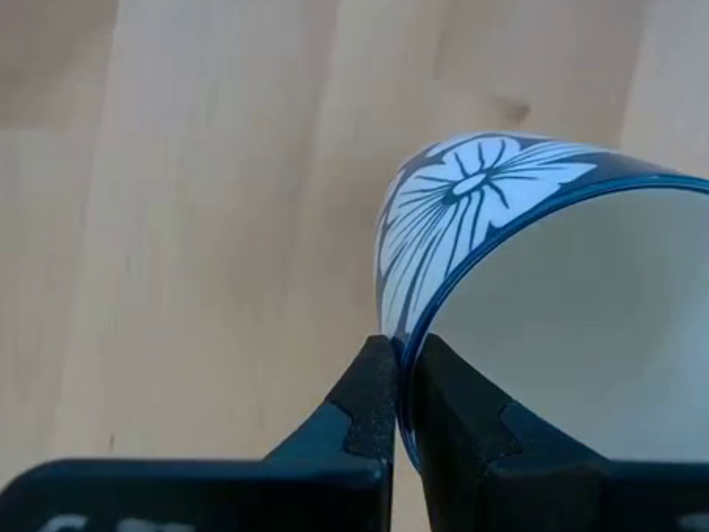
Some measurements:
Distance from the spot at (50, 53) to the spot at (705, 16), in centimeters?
That's roughly 30.4 centimeters.
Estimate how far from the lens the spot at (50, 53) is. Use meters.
0.217 meters, roughly.
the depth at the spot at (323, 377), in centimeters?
The camera is 24.0 centimeters from the spot at (323, 377).
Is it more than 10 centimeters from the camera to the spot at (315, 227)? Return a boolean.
true
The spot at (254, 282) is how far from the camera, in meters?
The spot at (254, 282) sits about 0.234 meters away.
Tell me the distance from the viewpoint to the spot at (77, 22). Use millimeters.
217 millimeters.
